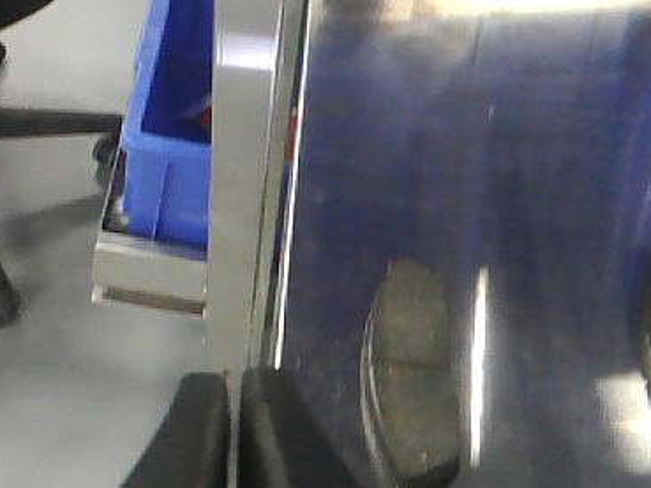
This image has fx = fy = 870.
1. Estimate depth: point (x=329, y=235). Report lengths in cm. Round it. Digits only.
40
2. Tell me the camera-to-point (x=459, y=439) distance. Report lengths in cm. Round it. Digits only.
34
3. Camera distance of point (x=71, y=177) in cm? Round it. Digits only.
144
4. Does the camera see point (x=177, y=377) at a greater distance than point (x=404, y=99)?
Yep
